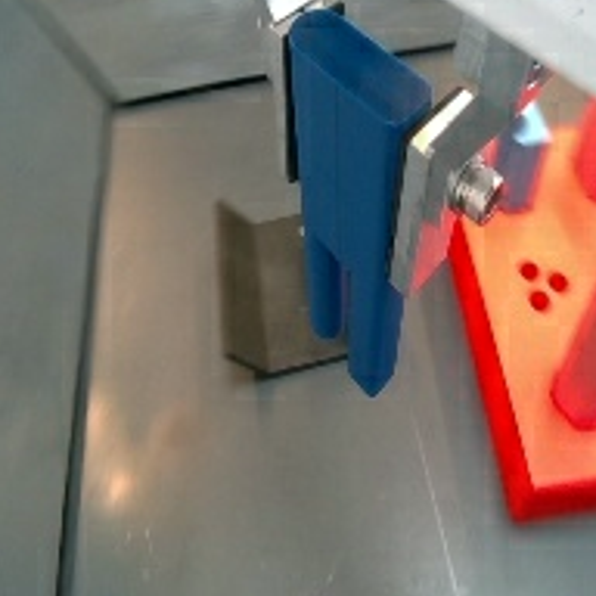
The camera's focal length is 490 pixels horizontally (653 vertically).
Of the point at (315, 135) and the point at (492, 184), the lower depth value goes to the point at (492, 184).
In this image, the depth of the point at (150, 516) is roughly 0.338 m.
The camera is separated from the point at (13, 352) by 0.361 m.
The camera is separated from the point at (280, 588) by 0.308 m.
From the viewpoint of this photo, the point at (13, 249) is 0.397 m away.
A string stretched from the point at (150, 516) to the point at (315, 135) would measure 0.276 m.
